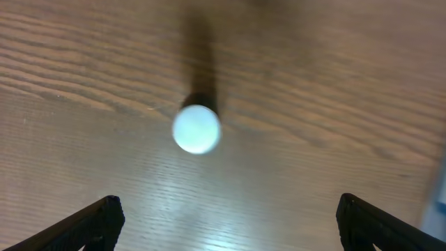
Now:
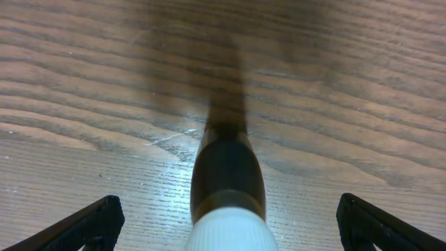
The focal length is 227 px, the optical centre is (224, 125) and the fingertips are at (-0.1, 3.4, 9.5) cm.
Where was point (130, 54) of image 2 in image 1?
[144, 50]
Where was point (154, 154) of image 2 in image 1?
[154, 116]
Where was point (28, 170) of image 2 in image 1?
[66, 123]
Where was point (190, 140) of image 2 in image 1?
[179, 107]
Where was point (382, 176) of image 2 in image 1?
[306, 139]
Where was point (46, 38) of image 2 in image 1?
[92, 37]
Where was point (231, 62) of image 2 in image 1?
[207, 58]
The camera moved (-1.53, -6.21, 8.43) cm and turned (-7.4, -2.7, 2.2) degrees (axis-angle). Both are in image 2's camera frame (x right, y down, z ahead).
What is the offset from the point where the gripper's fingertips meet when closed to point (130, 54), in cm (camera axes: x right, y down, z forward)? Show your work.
Match in image 1: (144, 50)
Lens distortion: small
Without the rotation = (144, 50) rotated by (7.4, 2.7, -2.2) degrees = (149, 20)
Disparity in y = 20 - 54 = -34 px
Pixels from centre = 20 - 125 = -105 px
Depth = (focal length × move down - pixels from centre × move ahead) / disparity = (227 × (-6.21) - (-105) × 8.43) / (-34) = (-1409.67 - (-885.15)) / (-34) = -524.52 / (-34) = 15.4 cm
Right of the camera = (x - centre x) × depth / focal length = (130 - 224) × 15.4 / 227 = -6.4 cm
Down from the camera = (y - centre y) × depth / focal length = (54 - 125) × 15.4 / 227 = -4.8 cm
Offset = (right, down, depth) - fingertips = (-6.4, -4.8, 15.4) - (-0.1, 3.4, 9.5) = (-6.3, -8.2, 5.9) cm
Between the fingers? no
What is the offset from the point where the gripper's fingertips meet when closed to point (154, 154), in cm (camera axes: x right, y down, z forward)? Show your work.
Match in image 1: (154, 116)
Lens distortion: small
Without the rotation = (154, 116) rotated by (7.4, 2.7, -2.2) degrees = (164, 89)
Disparity in y = 89 - 154 = -65 px
Pixels from centre = 89 - 125 = -36 px
Depth = (focal length × move down - pixels from centre × move ahead) / disparity = (227 × (-6.21) - (-36) × 8.43) / (-65) = (-1409.67 - (-303.48)) / (-65) = -1106.19 / (-65) = 17.0 cm
Right of the camera = (x - centre x) × depth / focal length = (154 - 224) × 17.0 / 227 = -5.2 cm
Down from the camera = (y - centre y) × depth / focal length = (154 - 125) × 17.0 / 227 = 2.2 cm
Offset = (right, down, depth) - fingertips = (-5.2, 2.2, 17.0) - (-0.1, 3.4, 9.5) = (-5.1, -1.2, 7.5) cm
Between the fingers? no
